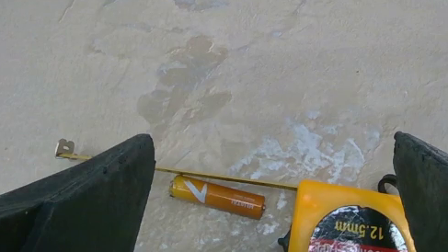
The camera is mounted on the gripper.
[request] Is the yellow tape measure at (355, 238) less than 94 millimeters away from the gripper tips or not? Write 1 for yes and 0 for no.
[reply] 1
